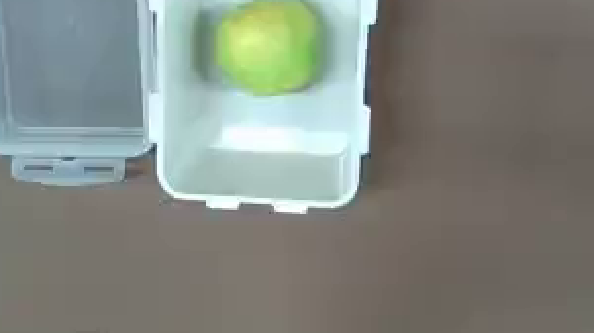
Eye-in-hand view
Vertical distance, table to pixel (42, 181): 2.9 cm
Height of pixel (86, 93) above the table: 0.0 cm
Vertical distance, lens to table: 64.0 cm
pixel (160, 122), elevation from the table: 9.9 cm
